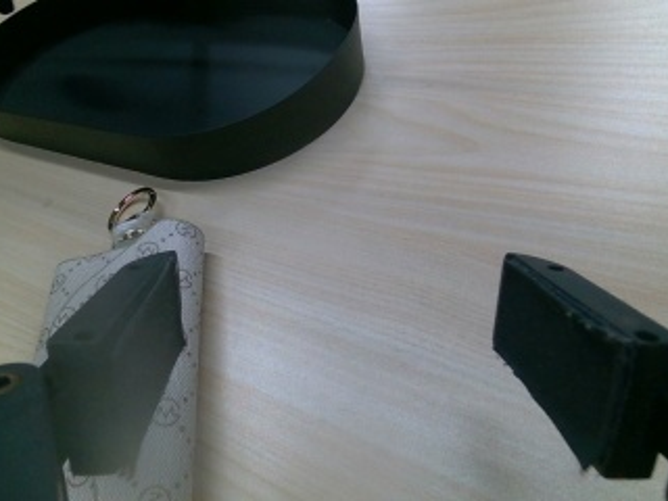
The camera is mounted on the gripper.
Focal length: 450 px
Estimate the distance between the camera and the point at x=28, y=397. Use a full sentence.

The estimated depth of the point at x=28, y=397 from the camera is 0.056 m.

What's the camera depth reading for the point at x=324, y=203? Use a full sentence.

The range from the camera to the point at x=324, y=203 is 0.199 m.

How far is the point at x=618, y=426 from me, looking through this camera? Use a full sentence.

In this image, the depth of the point at x=618, y=426 is roughly 0.070 m.

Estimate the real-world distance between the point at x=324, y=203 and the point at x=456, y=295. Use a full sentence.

The real-world distance between the point at x=324, y=203 and the point at x=456, y=295 is approximately 0.069 m.

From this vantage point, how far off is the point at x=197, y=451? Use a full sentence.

Measured from the camera, the point at x=197, y=451 is 0.145 m away.

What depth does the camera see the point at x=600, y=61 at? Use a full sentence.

The range from the camera to the point at x=600, y=61 is 0.218 m.

